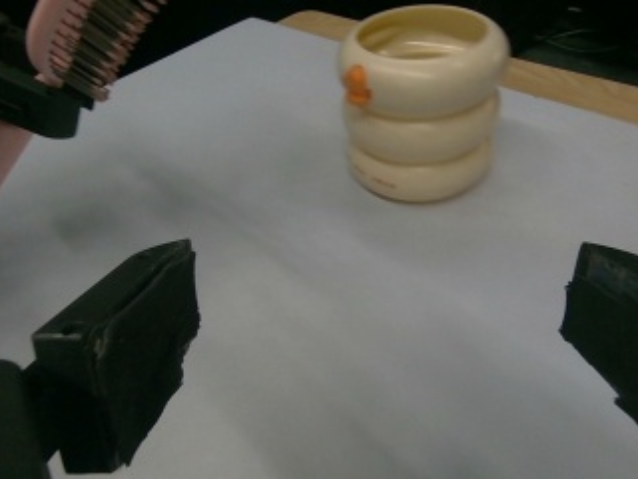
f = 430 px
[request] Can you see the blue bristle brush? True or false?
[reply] False
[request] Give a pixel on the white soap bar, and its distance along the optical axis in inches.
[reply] No white soap bar in this image
